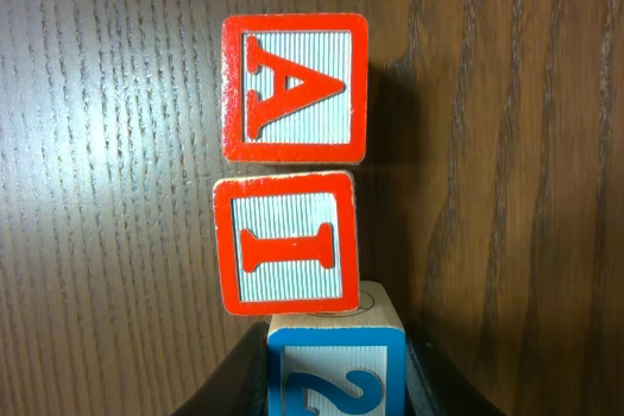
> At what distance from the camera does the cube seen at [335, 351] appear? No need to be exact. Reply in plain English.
The distance between the lens and the cube seen at [335, 351] is 0.08 m.
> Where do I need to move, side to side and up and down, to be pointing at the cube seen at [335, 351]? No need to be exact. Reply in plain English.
Getting the TCP in line with the cube seen at [335, 351] takes 0.00 m to the right and 0.01 m up.
